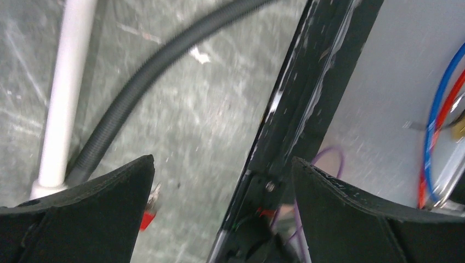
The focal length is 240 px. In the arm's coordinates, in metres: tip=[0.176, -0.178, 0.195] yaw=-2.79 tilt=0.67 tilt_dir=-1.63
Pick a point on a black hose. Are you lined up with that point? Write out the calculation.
Black hose: at (162, 64)
Going straight down, the gripper lands at: (186, 108)
Offset right in the picture: about -0.029 m
Offset up in the picture: about 0.058 m
Picture right, in the arm's axes = (cos(yaw), sin(yaw)) = (cos(-2.79), sin(-2.79)) = (-0.939, -0.344)
Picture up, in the arm's axes = (-sin(yaw), cos(yaw)) = (0.344, -0.939)
Move = offset right * picture right + offset up * picture up = -0.029 * (-0.939, -0.344) + 0.058 * (0.344, -0.939) = (0.047, -0.044) m
Goal = tip + move = (0.176, -0.178) + (0.047, -0.044) = (0.223, -0.222) m
Distance to move = sqrt(0.047^2 + (-0.044)^2) = 0.064 m
Lined up (within 0.02 m)? 0.064 >= 0.02, so no
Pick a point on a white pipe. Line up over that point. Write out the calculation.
White pipe: at (52, 183)
Going straight down, the gripper lands at: (186, 108)
Offset right in the picture: about -0.161 m
Offset up in the picture: about -0.074 m
Picture right, in the arm's axes = (cos(yaw), sin(yaw)) = (cos(-2.79), sin(-2.79)) = (-0.939, -0.344)
Picture up, in the arm's axes = (-sin(yaw), cos(yaw)) = (0.344, -0.939)
Move = offset right * picture right + offset up * picture up = -0.161 * (-0.939, -0.344) + (-0.074) * (0.344, -0.939) = (0.126, 0.125) m
Goal = tip + move = (0.176, -0.178) + (0.126, 0.125) = (0.302, -0.053) m
Distance to move = sqrt(0.126^2 + 0.125^2) = 0.177 m
Already lined up (within 0.02 m)? 0.177 >= 0.02, so no
